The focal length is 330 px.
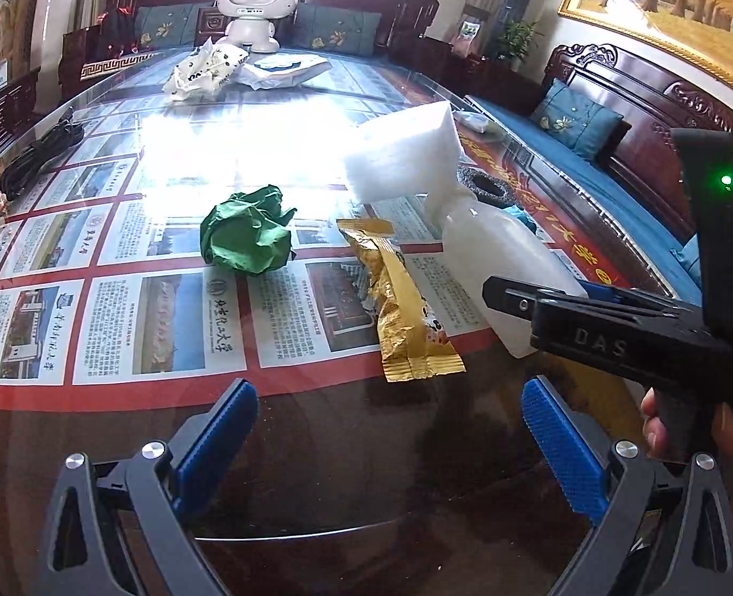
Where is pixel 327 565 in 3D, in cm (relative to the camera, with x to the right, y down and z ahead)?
(-1.7, 10.4, 9.6)

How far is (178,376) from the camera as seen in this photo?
0.134 metres

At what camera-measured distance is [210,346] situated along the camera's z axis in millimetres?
149

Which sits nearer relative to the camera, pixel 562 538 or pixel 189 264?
pixel 562 538

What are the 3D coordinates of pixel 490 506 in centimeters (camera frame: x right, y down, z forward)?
(5.6, 9.9, 12.5)

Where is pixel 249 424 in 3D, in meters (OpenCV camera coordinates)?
(-0.043, 0.045, 0.107)

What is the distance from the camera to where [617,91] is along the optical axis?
104.2 centimetres

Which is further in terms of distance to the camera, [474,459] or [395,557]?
[474,459]

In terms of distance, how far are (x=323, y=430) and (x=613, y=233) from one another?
51.8 centimetres

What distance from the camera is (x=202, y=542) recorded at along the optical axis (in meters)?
0.089

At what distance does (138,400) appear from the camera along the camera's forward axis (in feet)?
0.391

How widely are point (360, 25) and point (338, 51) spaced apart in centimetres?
22.5

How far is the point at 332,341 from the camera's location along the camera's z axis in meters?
0.170

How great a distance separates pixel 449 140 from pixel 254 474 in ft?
0.764

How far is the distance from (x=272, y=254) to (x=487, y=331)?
0.457 feet

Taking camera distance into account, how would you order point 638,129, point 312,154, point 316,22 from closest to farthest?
1. point 312,154
2. point 638,129
3. point 316,22

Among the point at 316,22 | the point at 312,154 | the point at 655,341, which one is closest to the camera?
the point at 655,341

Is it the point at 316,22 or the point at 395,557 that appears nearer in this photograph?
the point at 395,557

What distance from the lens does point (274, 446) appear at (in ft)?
0.415

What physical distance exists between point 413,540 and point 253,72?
0.584 m

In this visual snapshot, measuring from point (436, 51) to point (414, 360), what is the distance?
1.791 meters

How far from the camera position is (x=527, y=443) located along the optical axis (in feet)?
0.495

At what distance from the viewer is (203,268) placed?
0.591 ft
